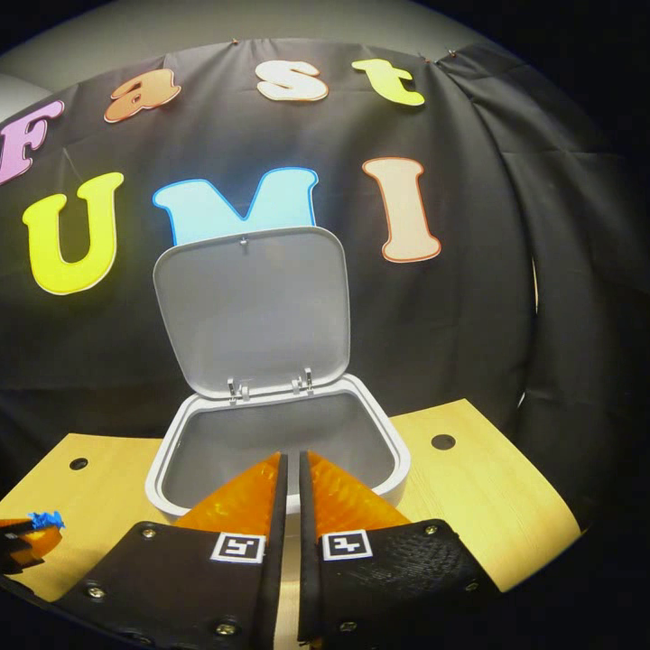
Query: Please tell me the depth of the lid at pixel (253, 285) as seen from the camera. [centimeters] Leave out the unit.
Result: 29
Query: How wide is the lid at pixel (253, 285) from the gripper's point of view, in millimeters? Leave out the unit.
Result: 199
